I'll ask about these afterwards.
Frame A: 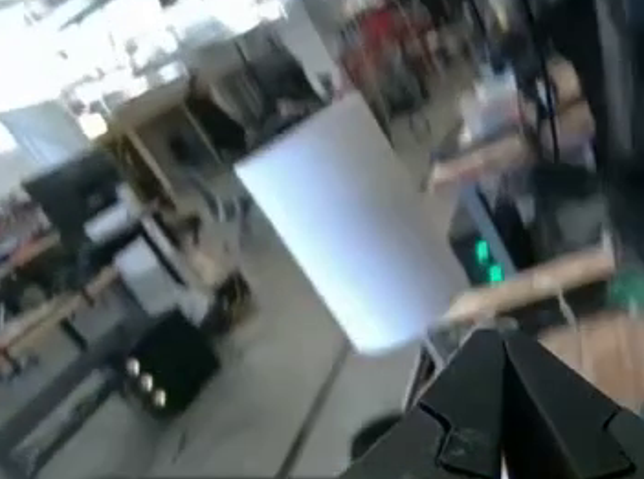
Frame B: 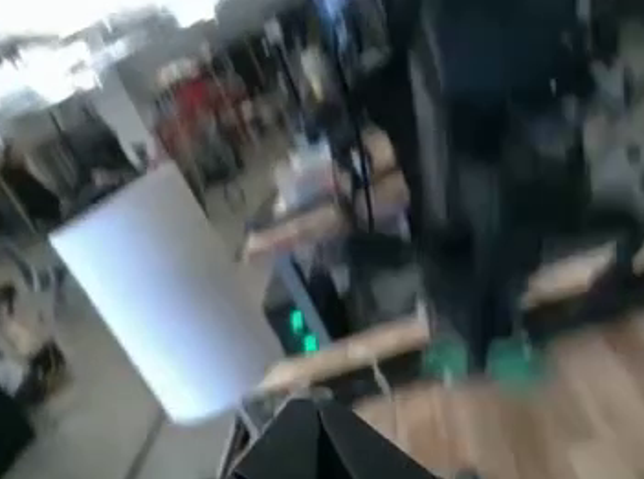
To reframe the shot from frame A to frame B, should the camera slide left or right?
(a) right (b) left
(a)
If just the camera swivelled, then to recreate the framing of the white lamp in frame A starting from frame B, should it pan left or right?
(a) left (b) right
(a)
